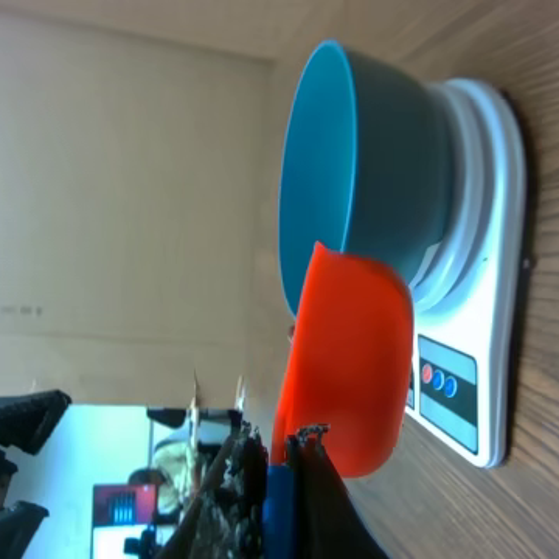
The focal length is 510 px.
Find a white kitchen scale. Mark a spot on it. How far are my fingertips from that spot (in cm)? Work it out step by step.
Where the fingertips would meet: pixel (288, 462), depth ≈ 9.5 cm
White kitchen scale: pixel (465, 286), depth ≈ 27.9 cm
Ahead = object depth − fingertip depth = 27.9 − 9.5 = 18.4 cm
Right of the fingertips ≈ 9.7 cm
Down from the fingertips ≈ -2.9 cm
Total distance = √(ahead² + right² + down²) = √(18.4² + 9.7² + (-2.9)²) = 21.0 cm
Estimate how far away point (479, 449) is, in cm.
27.1
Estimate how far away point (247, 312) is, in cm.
112.8
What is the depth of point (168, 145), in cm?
103.2
